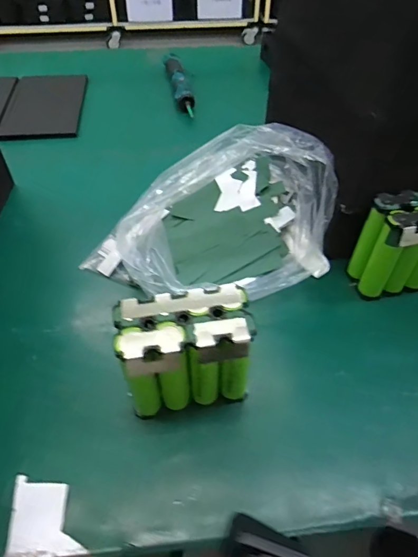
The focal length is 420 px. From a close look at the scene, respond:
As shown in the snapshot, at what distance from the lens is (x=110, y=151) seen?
87.8 centimetres

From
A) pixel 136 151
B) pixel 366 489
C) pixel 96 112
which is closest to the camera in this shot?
pixel 366 489

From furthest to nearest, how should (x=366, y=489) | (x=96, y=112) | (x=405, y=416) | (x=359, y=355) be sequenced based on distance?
(x=96, y=112)
(x=359, y=355)
(x=405, y=416)
(x=366, y=489)

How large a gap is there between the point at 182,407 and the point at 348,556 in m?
0.896

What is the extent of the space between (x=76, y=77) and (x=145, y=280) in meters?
0.765

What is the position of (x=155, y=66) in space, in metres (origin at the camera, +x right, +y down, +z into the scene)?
(-0.147, -0.583, 1.145)

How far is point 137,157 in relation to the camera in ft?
2.824

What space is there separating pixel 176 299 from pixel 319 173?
30.8 centimetres

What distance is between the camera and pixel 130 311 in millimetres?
422

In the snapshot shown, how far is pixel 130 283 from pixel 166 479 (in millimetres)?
288

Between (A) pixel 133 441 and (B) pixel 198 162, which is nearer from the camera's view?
(A) pixel 133 441

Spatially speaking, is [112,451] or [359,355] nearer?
[112,451]

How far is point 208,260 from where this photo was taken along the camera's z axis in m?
0.650

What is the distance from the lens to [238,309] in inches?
16.56

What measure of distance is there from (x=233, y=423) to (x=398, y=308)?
29.4cm

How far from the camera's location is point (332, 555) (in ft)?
3.572

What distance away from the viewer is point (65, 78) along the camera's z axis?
1065 mm

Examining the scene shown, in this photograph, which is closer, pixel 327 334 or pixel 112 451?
pixel 112 451

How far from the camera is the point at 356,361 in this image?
0.567 metres

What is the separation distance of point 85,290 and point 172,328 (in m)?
0.267

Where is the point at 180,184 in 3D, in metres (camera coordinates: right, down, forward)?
(-0.042, -0.138, 0.616)

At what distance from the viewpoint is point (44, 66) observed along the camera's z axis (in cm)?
114.0

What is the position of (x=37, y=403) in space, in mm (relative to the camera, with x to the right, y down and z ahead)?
(-208, 151, 506)
